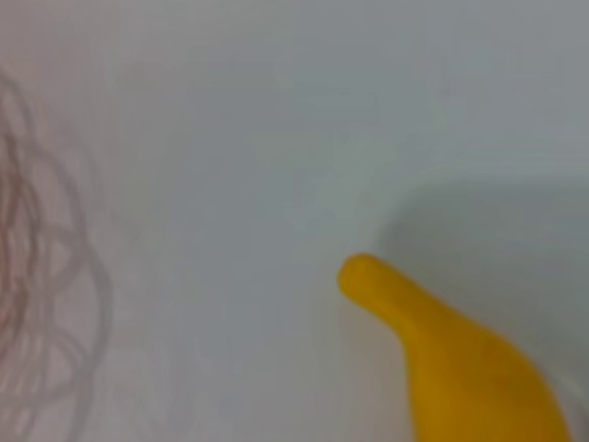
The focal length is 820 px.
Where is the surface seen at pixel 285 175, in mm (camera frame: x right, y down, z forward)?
(-3, -13, 239)

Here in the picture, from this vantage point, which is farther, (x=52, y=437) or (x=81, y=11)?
(x=81, y=11)

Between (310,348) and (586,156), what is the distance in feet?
0.312

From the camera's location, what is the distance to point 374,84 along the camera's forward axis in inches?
9.72

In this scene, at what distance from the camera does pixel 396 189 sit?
23.4cm

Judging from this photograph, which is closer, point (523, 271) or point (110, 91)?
point (523, 271)

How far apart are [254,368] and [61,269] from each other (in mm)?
63

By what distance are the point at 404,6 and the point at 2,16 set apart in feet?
0.430

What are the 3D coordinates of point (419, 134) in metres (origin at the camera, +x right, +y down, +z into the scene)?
(0.037, -0.025, 0.239)

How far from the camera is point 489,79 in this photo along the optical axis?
9.58 inches

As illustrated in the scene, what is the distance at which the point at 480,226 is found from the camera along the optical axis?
22.7 cm

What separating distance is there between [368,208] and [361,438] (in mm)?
63

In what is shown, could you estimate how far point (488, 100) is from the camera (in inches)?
9.48

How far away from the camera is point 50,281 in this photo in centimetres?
23.4

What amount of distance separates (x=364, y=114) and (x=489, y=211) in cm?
4.7

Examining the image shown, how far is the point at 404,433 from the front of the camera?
210 millimetres

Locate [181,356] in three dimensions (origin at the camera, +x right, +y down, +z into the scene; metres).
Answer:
(-0.030, 0.036, 0.223)

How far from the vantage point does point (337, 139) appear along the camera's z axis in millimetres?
242

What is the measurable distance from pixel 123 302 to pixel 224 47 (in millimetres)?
86

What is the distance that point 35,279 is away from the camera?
9.25 inches
